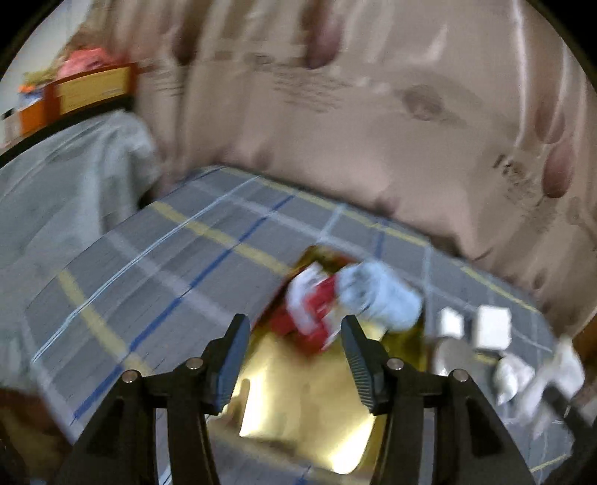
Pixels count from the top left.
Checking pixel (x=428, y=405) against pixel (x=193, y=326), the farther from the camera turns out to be pixel (x=193, y=326).
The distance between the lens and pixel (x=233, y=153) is 51.0 centimeters.
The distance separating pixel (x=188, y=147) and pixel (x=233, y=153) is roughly 11.2 centimeters.
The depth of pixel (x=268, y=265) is 32.0 centimeters.
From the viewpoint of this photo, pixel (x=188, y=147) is 45.8 centimeters away.
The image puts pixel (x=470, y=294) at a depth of 35.9 centimeters.
